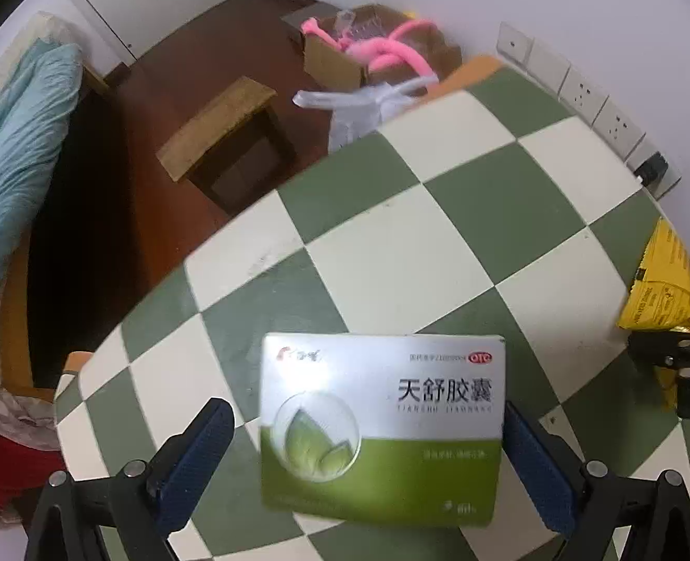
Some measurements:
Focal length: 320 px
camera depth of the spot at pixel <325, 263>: 19.5 cm
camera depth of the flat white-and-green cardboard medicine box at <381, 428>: 9.5 cm
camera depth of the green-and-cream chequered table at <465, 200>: 18.6 cm
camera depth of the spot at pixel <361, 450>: 9.4 cm
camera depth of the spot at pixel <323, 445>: 9.8 cm
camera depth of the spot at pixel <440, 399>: 9.4 cm
